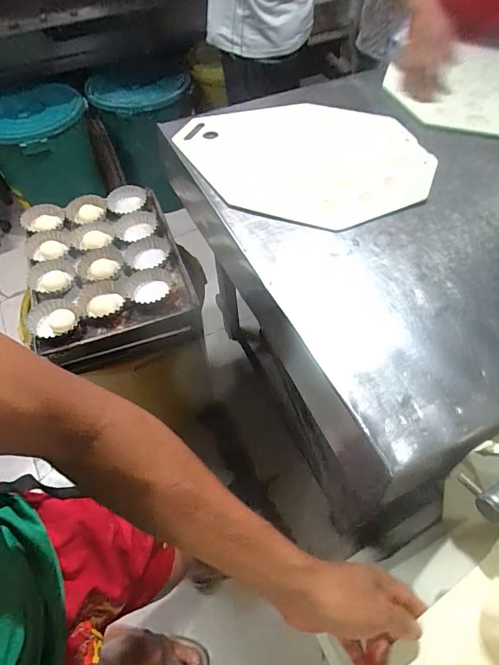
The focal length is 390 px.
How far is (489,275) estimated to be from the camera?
571 millimetres

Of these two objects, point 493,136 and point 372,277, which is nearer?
point 372,277

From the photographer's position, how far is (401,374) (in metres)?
0.491

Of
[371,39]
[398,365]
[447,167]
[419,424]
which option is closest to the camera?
[419,424]

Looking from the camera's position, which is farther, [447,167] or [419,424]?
[447,167]

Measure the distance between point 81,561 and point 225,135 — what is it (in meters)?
0.879

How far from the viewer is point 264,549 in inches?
12.75

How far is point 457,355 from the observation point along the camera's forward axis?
1.636 feet

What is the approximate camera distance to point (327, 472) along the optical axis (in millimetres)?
1001

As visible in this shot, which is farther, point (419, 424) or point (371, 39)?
point (371, 39)

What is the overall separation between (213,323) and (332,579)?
1164mm

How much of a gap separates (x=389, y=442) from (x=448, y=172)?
1.785 feet

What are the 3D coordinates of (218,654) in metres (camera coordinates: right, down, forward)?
(-0.076, 0.794, 0.957)

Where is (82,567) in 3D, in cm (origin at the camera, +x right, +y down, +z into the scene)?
(-19.5, 27.5, 45.4)

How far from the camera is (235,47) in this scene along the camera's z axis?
3.684 feet

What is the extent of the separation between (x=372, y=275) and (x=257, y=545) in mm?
409

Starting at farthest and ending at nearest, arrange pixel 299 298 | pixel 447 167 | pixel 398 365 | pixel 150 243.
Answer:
pixel 150 243
pixel 447 167
pixel 299 298
pixel 398 365

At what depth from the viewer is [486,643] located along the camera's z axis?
0.354 meters

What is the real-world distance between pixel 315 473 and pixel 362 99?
37.64 inches

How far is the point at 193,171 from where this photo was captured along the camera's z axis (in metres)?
0.752

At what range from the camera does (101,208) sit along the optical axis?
0.957 m

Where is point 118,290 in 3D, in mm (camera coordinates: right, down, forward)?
(-278, -90, 820)

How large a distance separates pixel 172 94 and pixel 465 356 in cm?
148.1
